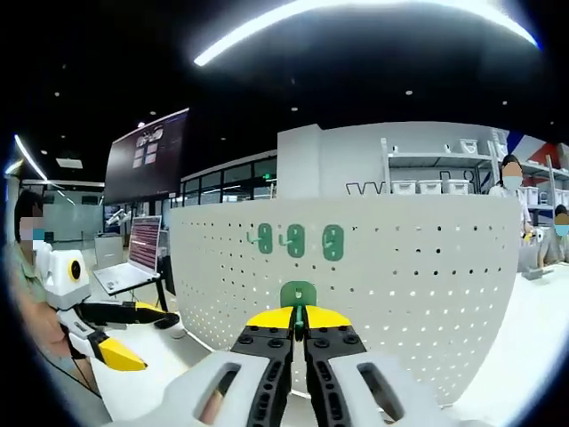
- more remote of the surface at column 172, row 127 and the mounting plate near column 401, row 285: surface at column 172, row 127
- the surface at column 376, row 178 observed depth (cm): 248
- the surface at column 282, row 245 depth value (cm): 26
